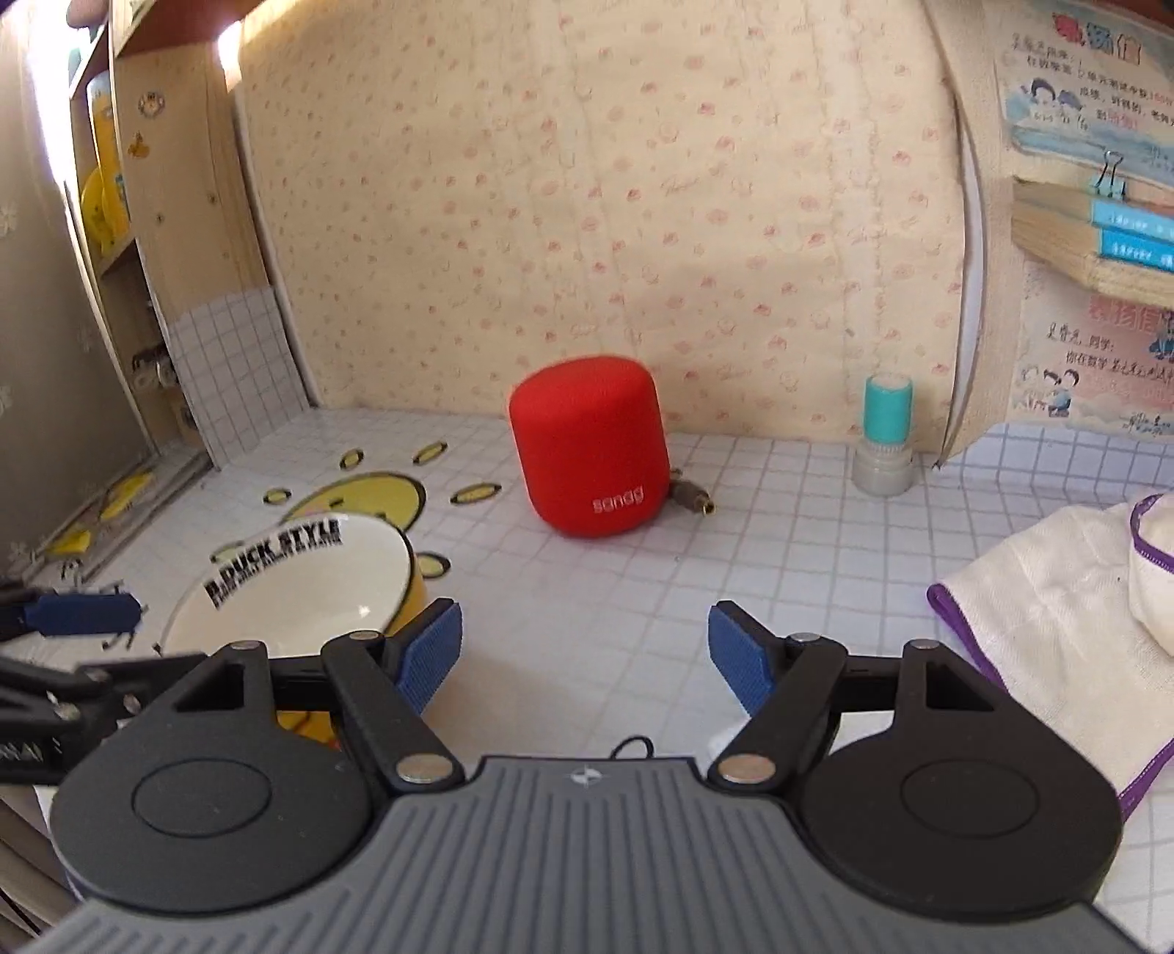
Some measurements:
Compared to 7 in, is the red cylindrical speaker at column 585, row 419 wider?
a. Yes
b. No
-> b.
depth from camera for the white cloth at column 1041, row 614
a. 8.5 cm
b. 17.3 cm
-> b.
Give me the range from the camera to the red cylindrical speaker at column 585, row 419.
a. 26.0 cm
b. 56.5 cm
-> a.
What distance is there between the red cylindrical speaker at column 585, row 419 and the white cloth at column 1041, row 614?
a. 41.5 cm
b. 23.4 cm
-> b.
